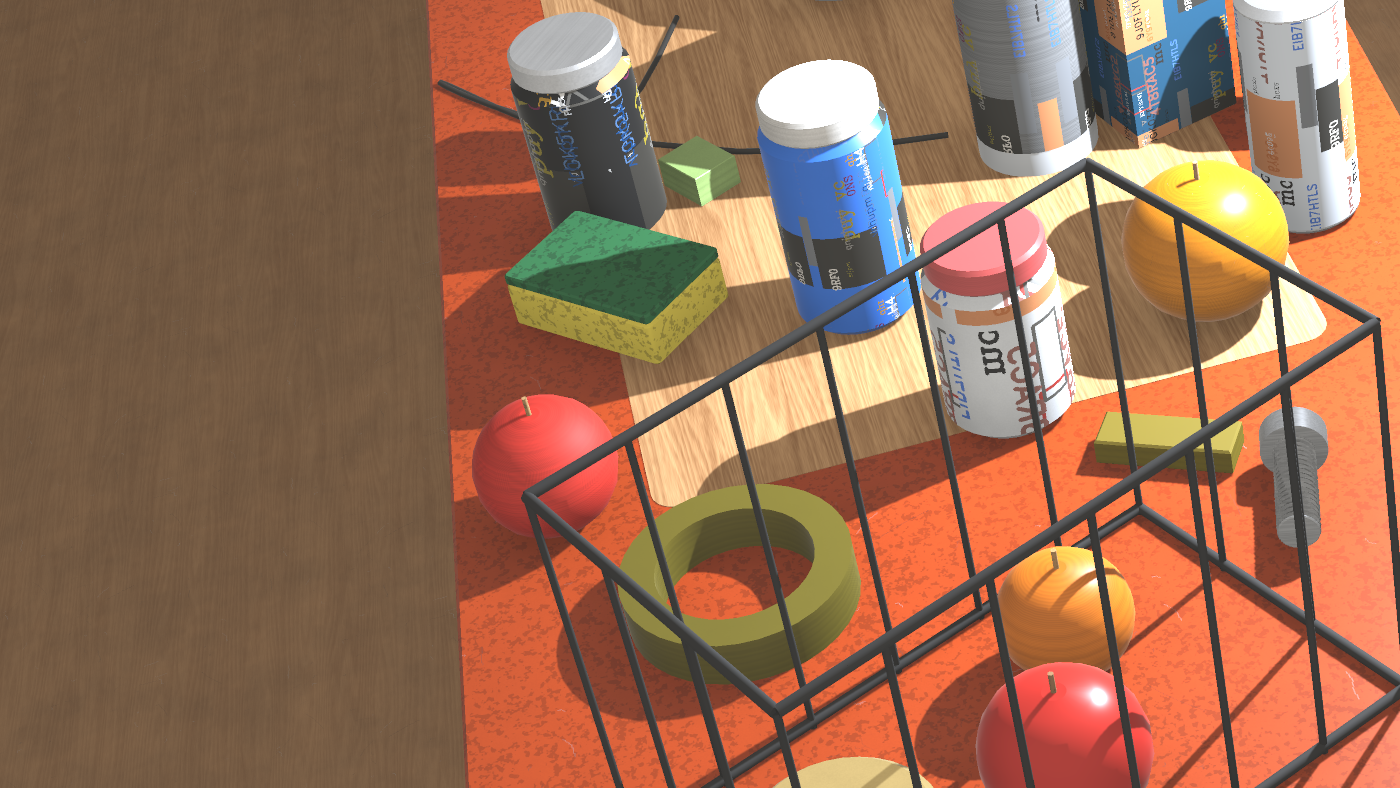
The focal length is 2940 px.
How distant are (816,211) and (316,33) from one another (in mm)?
2226

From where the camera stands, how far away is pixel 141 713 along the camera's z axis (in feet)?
8.77

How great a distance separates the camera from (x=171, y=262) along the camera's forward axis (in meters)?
3.26

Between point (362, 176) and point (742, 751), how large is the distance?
2098 millimetres

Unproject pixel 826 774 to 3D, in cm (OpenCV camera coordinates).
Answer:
(5.3, 15.9, 122.5)

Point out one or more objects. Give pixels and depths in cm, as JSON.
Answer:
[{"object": "jar", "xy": [585, 121], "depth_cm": 156.6}]

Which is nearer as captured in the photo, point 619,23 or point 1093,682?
point 1093,682

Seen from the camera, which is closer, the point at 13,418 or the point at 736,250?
the point at 736,250

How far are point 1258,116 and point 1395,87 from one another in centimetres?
163.4

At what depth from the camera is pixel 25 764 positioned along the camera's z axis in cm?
265.0

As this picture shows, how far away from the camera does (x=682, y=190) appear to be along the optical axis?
1646 millimetres

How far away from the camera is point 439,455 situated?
288.1 centimetres

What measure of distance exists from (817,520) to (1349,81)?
0.36 m

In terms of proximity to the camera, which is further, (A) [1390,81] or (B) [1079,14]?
(A) [1390,81]

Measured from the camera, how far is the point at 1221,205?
4.651 ft

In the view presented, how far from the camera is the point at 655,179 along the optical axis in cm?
161.7

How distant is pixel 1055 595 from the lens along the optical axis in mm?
1255

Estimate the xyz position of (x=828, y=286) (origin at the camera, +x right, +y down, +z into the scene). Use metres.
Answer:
(0.065, -0.055, 1.492)
